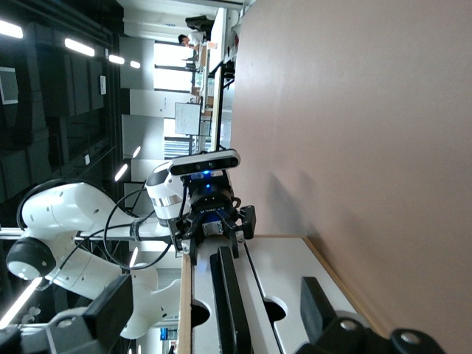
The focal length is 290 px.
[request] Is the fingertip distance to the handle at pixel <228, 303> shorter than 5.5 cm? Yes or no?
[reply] no
